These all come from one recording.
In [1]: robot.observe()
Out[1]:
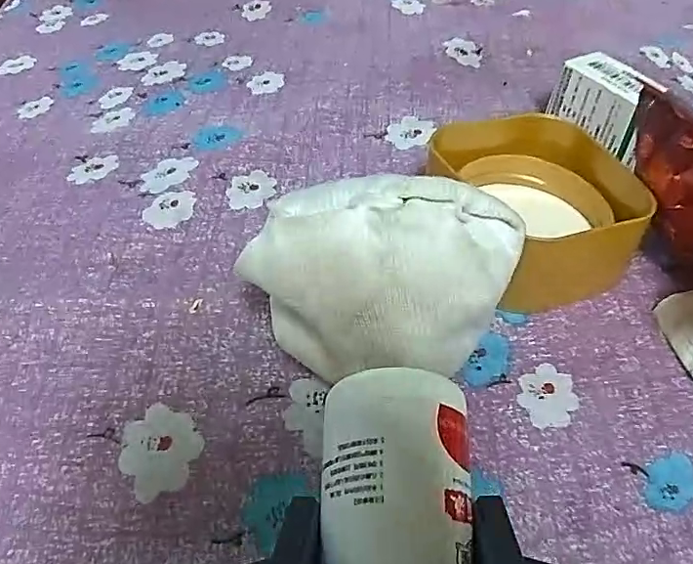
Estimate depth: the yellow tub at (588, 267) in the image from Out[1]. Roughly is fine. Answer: The z-distance from the camera to the yellow tub at (588, 267) in the image from Out[1] is 0.17 m.
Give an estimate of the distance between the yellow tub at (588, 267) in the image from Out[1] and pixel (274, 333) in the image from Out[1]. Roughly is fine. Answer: Between the yellow tub at (588, 267) in the image from Out[1] and pixel (274, 333) in the image from Out[1], the distance is 0.09 m.
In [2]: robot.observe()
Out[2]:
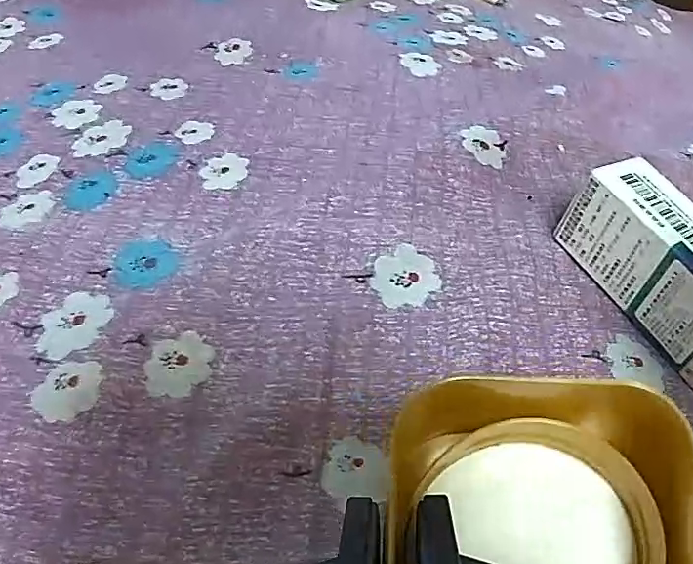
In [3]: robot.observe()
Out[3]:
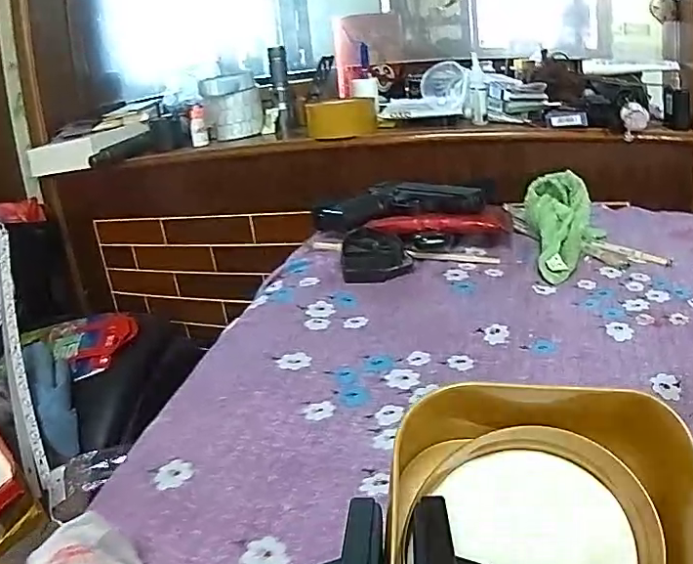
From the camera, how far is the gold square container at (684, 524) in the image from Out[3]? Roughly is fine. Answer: In camera coordinates, the gold square container at (684, 524) in the image from Out[3] has a depth of 0.10 m.
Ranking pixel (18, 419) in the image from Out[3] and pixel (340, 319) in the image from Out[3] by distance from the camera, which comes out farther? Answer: For pixel (18, 419) in the image from Out[3] versus pixel (340, 319) in the image from Out[3], the deeper object is pixel (18, 419) in the image from Out[3].
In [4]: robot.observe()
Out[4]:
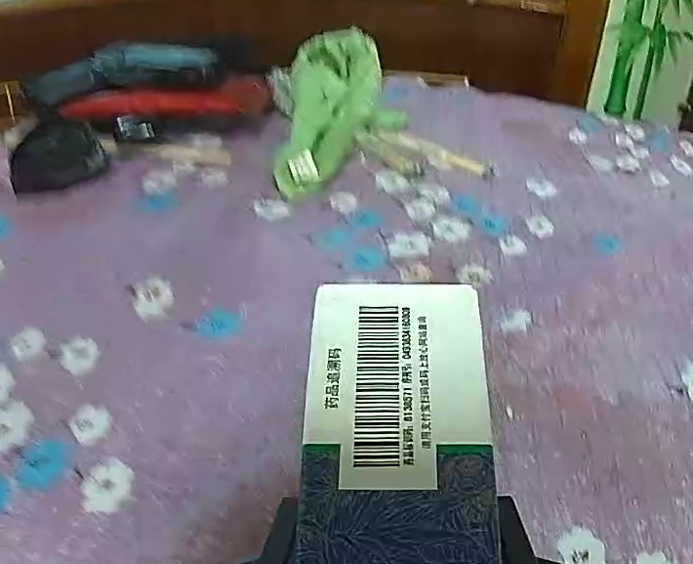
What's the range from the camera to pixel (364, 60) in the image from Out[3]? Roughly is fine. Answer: Pixel (364, 60) in the image from Out[3] is at a depth of 0.96 m.
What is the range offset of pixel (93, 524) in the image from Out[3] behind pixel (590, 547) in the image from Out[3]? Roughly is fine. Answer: Relative to the camera, pixel (93, 524) in the image from Out[3] is deeper than pixel (590, 547) in the image from Out[3] by 0.11 m.
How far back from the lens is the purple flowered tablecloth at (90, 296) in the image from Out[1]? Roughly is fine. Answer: The z-distance from the camera to the purple flowered tablecloth at (90, 296) in the image from Out[1] is 0.18 m.
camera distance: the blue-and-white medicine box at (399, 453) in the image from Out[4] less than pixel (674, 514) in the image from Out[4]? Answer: yes
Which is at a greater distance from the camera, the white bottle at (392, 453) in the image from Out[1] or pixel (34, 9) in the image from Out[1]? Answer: Given the white bottle at (392, 453) in the image from Out[1] and pixel (34, 9) in the image from Out[1], the farther one from the lens is pixel (34, 9) in the image from Out[1].
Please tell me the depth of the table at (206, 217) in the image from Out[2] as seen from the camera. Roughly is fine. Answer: From where the picture was taken, the table at (206, 217) in the image from Out[2] is about 0.20 m away.
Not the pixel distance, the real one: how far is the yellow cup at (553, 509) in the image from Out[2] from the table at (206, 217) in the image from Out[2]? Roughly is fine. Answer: Between the yellow cup at (553, 509) in the image from Out[2] and the table at (206, 217) in the image from Out[2], the distance is 0.14 m.
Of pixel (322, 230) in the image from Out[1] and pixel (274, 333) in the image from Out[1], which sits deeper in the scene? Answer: Looking at pixel (322, 230) in the image from Out[1] and pixel (274, 333) in the image from Out[1], the one further back is pixel (274, 333) in the image from Out[1].
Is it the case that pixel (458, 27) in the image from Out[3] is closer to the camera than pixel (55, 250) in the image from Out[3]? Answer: yes
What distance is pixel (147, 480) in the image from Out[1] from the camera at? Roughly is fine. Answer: Pixel (147, 480) in the image from Out[1] has a depth from the camera of 0.14 m.
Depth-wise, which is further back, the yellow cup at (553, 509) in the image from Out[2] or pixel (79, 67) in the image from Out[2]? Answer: For the yellow cup at (553, 509) in the image from Out[2] versus pixel (79, 67) in the image from Out[2], the deeper object is pixel (79, 67) in the image from Out[2].
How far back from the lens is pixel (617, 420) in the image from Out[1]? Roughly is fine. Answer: Pixel (617, 420) in the image from Out[1] sits 0.15 m from the camera.
